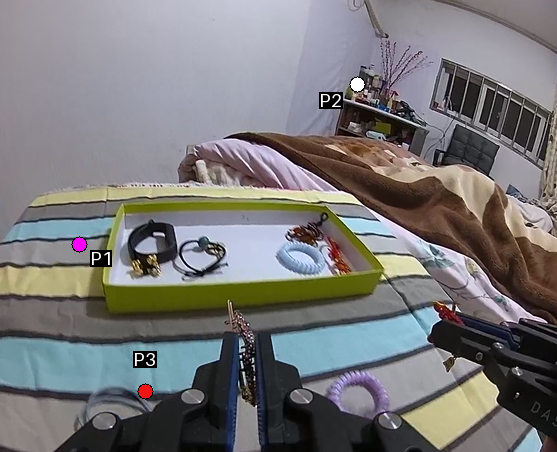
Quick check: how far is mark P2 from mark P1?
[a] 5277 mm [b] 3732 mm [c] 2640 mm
[c] 2640 mm

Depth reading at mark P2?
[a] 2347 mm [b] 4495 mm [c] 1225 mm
[a] 2347 mm

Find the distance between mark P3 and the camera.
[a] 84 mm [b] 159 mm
[b] 159 mm

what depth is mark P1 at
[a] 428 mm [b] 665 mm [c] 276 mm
[c] 276 mm

